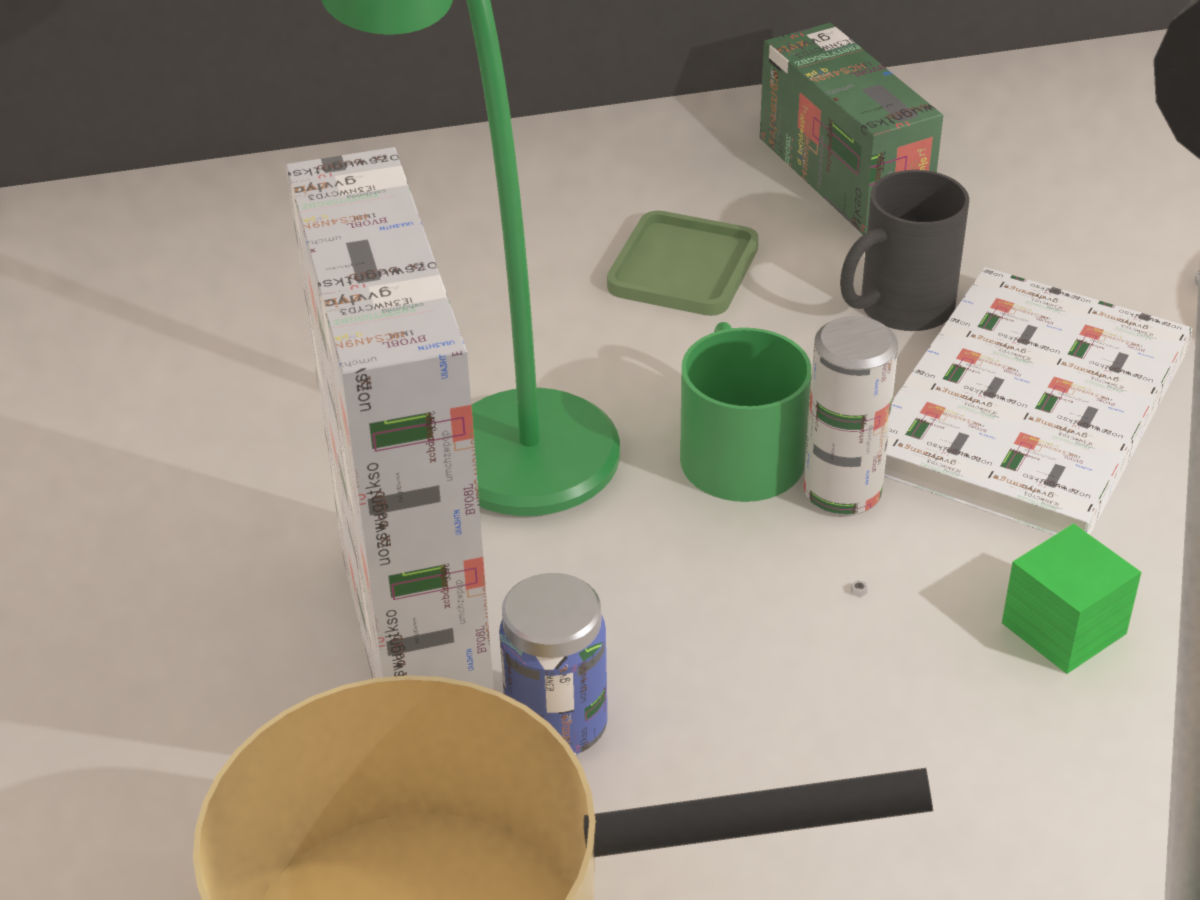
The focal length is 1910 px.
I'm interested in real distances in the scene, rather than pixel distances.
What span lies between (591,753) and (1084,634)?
1.010ft

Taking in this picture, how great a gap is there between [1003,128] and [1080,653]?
0.62m

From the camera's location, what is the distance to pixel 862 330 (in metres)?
1.22

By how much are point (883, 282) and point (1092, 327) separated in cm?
15.5

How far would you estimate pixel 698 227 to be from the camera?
1.53m

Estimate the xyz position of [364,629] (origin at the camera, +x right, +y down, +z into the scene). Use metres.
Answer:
(-0.143, 0.109, 1.163)

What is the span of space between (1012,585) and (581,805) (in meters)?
0.34

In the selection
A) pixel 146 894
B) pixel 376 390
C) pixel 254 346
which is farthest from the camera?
pixel 254 346

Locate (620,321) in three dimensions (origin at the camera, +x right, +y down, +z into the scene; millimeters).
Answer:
(16, -97, 1451)

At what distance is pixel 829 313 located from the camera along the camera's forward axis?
1.45m

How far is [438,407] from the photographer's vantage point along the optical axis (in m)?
0.95

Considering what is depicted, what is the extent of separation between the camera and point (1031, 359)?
1375mm

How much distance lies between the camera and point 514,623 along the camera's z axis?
1075mm

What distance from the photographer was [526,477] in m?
1.29

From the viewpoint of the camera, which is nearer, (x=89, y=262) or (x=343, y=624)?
(x=343, y=624)

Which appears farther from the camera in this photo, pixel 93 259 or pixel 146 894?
pixel 93 259

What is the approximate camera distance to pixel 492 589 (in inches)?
48.79
